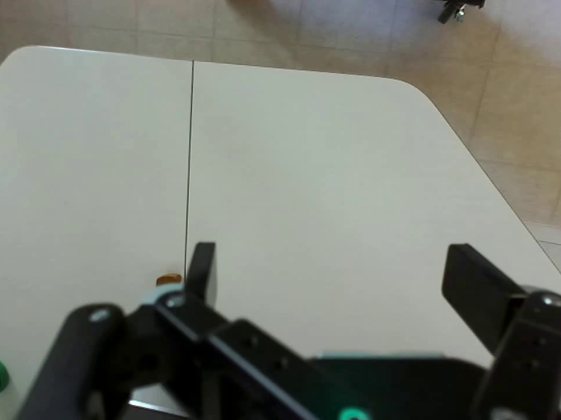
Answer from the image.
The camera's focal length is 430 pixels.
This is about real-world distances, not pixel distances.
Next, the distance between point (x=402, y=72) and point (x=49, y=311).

35.9 inches

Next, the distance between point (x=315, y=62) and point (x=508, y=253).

30.7 inches

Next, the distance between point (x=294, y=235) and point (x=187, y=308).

14.8 inches

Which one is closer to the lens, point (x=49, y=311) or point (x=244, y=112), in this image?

point (x=244, y=112)

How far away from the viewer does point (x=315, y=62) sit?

42.8 inches

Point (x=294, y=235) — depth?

19.1 inches

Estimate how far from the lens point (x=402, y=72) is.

41.6 inches

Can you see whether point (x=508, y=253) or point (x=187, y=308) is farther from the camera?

point (x=508, y=253)

